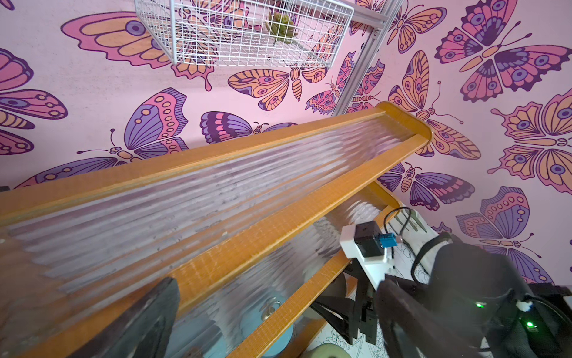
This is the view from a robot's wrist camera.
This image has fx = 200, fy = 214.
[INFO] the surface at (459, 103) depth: 22.8 inches
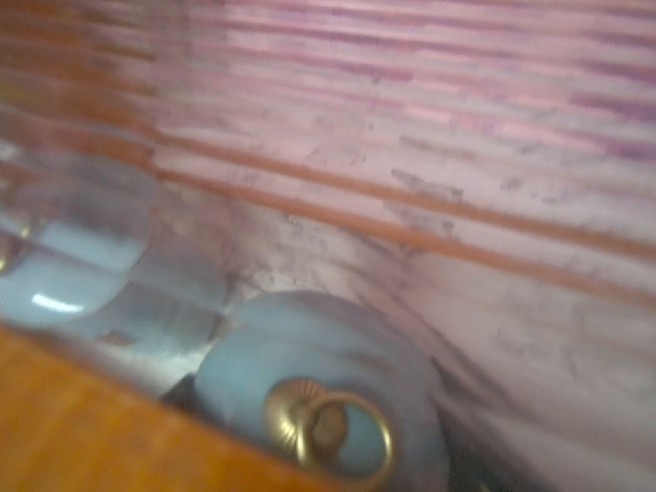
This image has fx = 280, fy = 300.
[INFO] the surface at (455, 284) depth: 7.5 inches
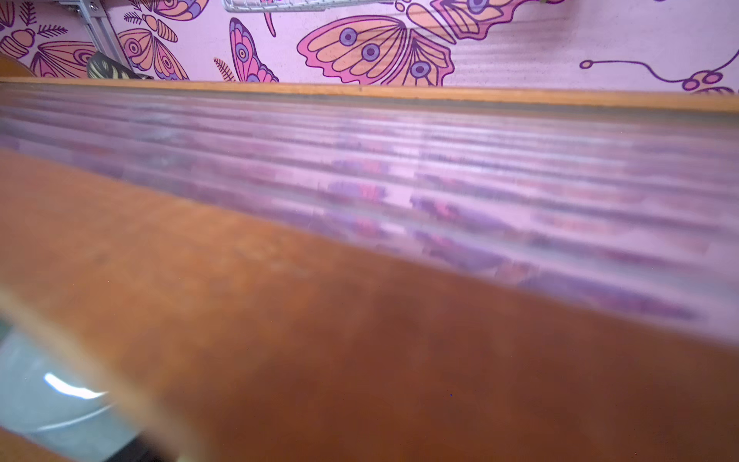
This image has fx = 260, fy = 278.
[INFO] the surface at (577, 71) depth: 10.7 inches
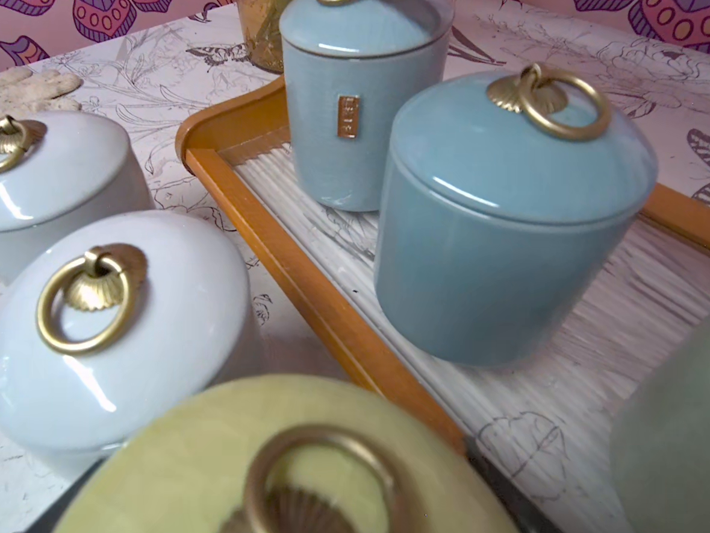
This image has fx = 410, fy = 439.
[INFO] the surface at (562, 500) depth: 6.2 inches
